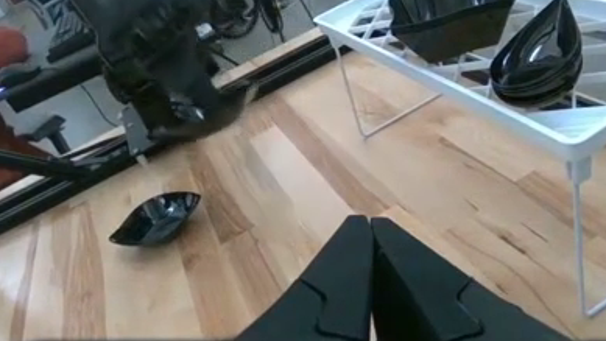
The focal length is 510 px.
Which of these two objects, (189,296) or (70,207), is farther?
(70,207)

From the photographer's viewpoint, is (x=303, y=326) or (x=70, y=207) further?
(x=70, y=207)

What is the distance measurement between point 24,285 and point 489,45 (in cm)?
53.6

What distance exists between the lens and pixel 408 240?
0.091 meters

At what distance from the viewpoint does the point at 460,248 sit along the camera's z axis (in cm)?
41.9

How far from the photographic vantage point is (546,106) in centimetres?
29.7

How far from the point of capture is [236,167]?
62.1 centimetres

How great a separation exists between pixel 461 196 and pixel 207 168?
0.321 meters

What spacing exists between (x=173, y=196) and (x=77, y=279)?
131 millimetres

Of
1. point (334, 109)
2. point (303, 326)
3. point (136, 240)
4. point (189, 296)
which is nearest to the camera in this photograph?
point (303, 326)

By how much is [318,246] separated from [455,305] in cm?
40.9

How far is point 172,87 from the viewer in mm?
496

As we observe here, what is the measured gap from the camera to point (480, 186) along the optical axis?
46.9 cm

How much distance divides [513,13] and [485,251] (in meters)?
0.196

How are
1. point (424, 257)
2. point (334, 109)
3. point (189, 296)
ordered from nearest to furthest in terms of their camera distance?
point (424, 257) → point (189, 296) → point (334, 109)

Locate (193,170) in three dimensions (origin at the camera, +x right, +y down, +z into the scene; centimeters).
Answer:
(-13.9, -0.1, 64.6)

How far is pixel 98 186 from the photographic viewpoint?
0.695m

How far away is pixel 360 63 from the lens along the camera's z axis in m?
0.744

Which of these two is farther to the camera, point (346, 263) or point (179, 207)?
point (179, 207)

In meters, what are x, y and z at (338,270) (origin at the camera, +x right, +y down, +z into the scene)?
(0.006, 0.015, 0.078)

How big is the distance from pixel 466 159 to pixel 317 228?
0.166 meters

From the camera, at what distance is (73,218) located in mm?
645

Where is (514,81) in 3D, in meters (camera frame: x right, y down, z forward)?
(0.124, -0.052, 0.287)
